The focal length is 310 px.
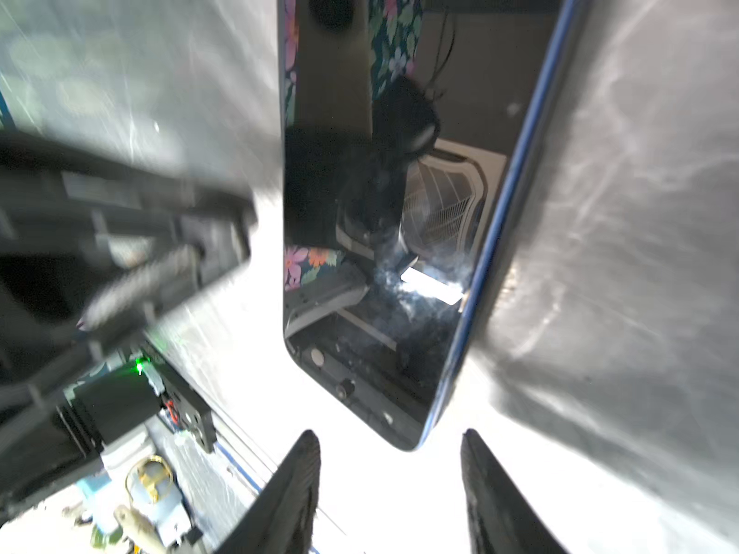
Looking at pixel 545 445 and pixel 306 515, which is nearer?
pixel 306 515

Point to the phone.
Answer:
(379, 192)

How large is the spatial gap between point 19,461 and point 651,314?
41.7 cm

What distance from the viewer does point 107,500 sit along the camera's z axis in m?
0.638

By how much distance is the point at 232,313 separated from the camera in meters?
0.206

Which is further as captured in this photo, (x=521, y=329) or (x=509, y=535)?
(x=521, y=329)

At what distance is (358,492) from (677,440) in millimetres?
166

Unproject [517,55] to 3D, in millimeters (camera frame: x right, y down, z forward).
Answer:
(30, -41, 59)

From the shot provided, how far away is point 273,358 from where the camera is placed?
0.637 ft

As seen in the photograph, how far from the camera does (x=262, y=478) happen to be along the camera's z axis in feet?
0.952

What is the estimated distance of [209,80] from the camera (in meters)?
0.131

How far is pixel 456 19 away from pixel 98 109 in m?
0.256

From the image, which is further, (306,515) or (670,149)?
(306,515)

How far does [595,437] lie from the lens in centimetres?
8.5

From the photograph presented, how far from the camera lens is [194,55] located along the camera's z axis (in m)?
0.131

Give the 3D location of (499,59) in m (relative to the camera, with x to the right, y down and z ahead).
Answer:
(0.027, -0.042, 0.061)

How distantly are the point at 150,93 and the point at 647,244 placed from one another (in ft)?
0.714

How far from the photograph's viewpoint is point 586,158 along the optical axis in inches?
2.49
